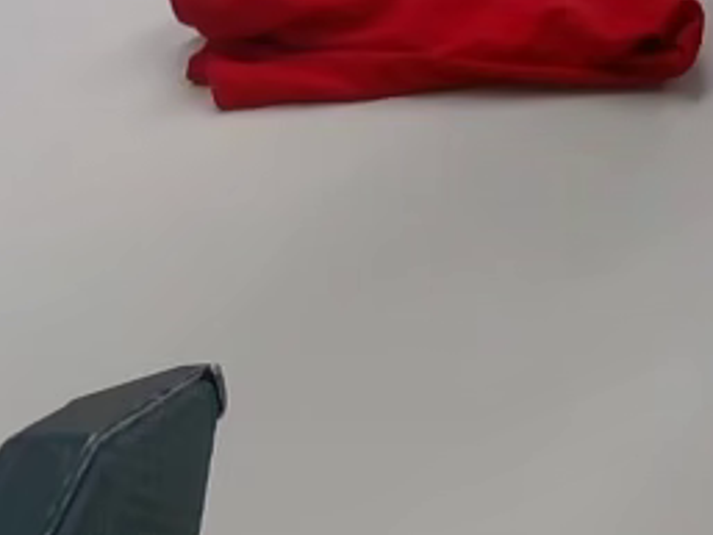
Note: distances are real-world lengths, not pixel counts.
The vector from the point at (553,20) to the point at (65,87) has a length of 196 mm.
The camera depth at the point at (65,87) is 453 mm.
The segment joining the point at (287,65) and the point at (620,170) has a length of 140 mm.
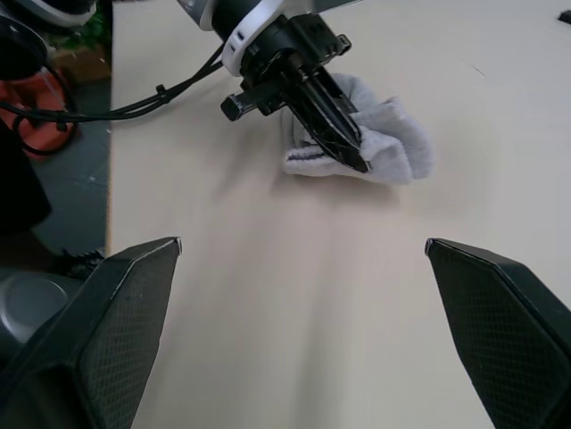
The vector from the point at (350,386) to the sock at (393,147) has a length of 146 mm.
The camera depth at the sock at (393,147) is 229 mm.
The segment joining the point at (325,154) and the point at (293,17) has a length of 91 mm.
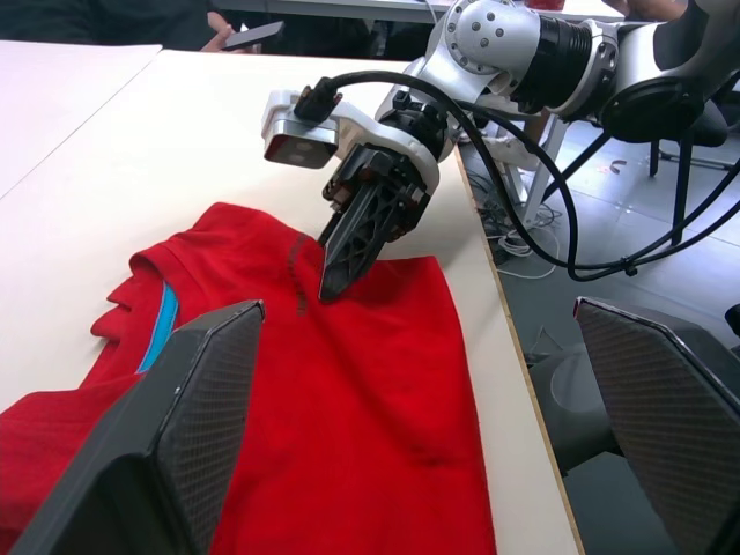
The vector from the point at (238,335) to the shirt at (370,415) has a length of 155 mm.
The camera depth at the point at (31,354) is 244 mm.
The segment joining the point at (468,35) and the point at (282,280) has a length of 187 mm.
